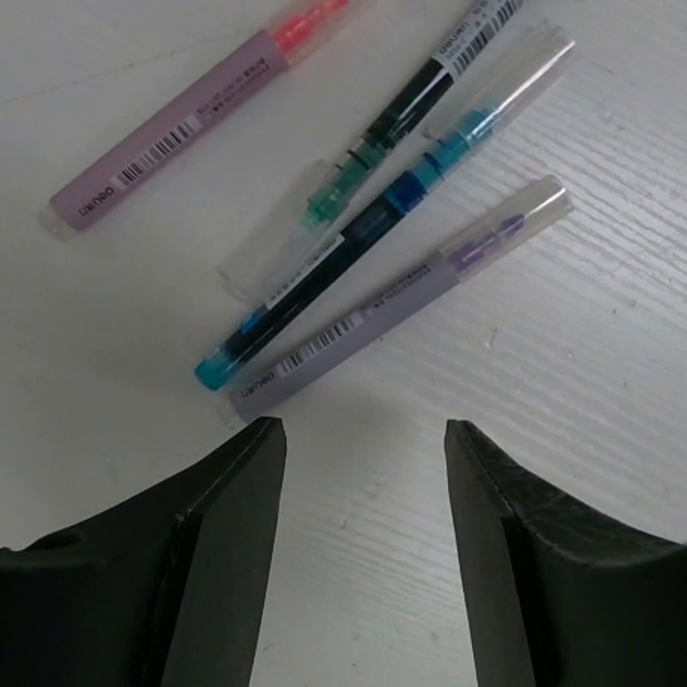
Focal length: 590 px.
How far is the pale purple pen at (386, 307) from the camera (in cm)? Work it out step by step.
True size ≈ 12.1 cm
Edges: (225, 414), (563, 190)
Size in pixels = √((563 − 225)² + (414 − 190)²) = 405 px
Distance from the camera = focal length × true size / size in pixels = 590 × 12.1 / 405 = 17.6 cm
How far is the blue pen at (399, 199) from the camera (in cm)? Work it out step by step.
True size ≈ 14.5 cm
Edges: (212, 388), (564, 35)
Size in pixels = √((564 − 212)² + (388 − 35)²) = 499 px
Distance from the camera = focal length × true size / size in pixels = 590 × 14.5 / 499 = 17.1 cm
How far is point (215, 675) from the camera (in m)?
0.092
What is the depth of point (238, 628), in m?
0.105
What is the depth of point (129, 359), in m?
0.177
